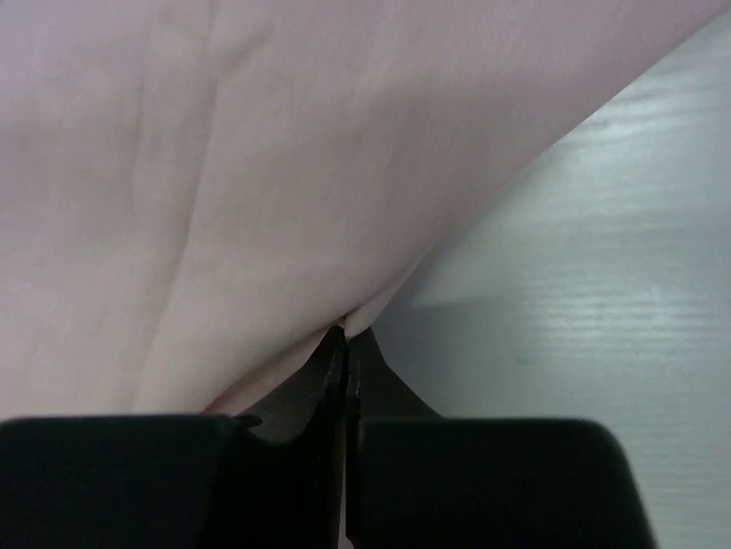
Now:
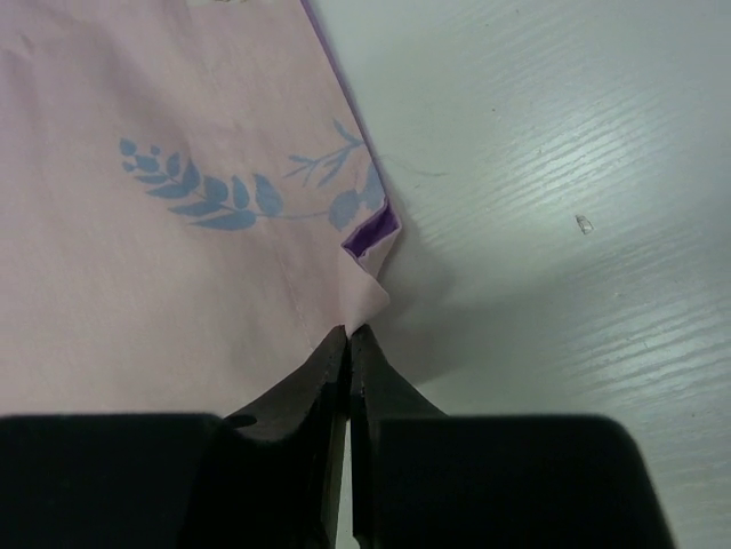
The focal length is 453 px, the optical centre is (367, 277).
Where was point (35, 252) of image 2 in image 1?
[124, 225]
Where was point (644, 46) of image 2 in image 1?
out of view
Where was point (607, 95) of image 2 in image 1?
out of view
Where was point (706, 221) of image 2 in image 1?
out of view
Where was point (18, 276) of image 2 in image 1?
[89, 246]
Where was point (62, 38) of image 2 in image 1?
out of view
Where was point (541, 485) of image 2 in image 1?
on the gripper
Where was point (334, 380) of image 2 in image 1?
on the gripper
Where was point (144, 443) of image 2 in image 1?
on the gripper
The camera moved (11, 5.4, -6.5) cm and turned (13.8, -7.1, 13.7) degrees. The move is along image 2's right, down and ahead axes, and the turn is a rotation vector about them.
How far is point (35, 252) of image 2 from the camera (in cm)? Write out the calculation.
Same point in image 1: (124, 225)
Lens distortion: small
Without the rotation = (124, 225) rotated by (-13.8, 7.1, -13.7) degrees = (196, 384)
Disparity in x = 196 - 35 = 161 px
Pixels from centre = 196 - 367 = -171 px
Depth = (focal length * move right - pixels from centre * move ahead) / disparity = (453 * 11 - (-171) * (-6.5)) / 161 = (4983 - 1111.5) / 161 = 3871.5 / 161 = 24.0 cm
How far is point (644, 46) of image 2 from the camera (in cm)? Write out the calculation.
Same point in image 1: out of view, so can't triangulate
Depth ≈ 14.1 cm
